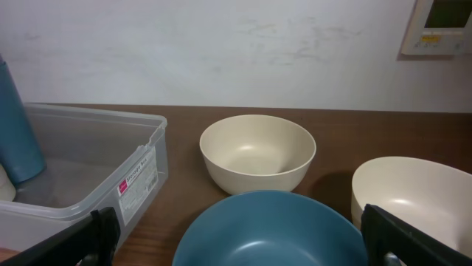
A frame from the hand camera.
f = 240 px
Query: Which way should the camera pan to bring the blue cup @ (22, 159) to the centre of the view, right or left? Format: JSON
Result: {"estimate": "left"}
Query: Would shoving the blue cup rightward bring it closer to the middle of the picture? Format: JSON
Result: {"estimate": "yes"}
